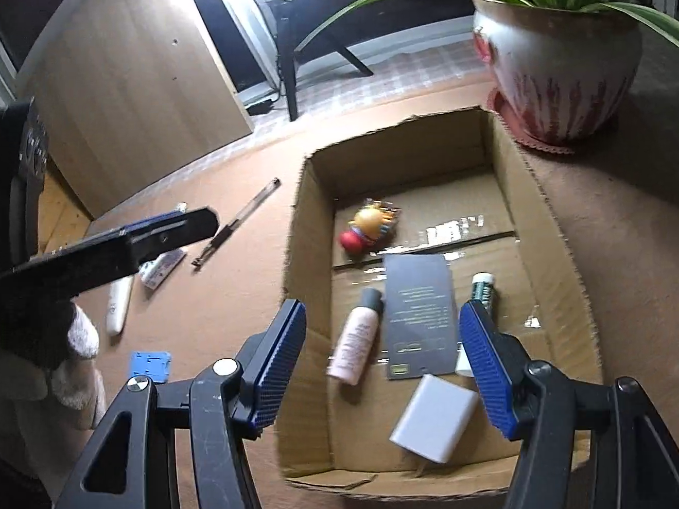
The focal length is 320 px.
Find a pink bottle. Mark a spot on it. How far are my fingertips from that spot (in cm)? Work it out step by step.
Where the fingertips would meet: pixel (383, 310), depth ≈ 12.9 cm
Pink bottle: pixel (354, 341), depth ≈ 20.6 cm
Ahead = object depth - fingertip depth = 20.6 - 12.9 = 7.7 cm
Right of the fingertips ≈ -1.9 cm
Down from the fingertips ≈ 4.4 cm
Straight-line distance = √(ahead² + right² + down²) = √(7.7² + (-1.9)² + 4.4²) = 9.1 cm
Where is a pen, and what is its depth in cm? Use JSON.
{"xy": [237, 224], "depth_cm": 35.2}
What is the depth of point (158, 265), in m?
0.33
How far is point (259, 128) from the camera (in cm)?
49.3
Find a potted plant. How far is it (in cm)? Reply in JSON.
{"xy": [561, 71], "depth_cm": 19.0}
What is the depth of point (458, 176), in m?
0.29
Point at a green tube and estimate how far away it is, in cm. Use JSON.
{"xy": [483, 288], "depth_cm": 20.8}
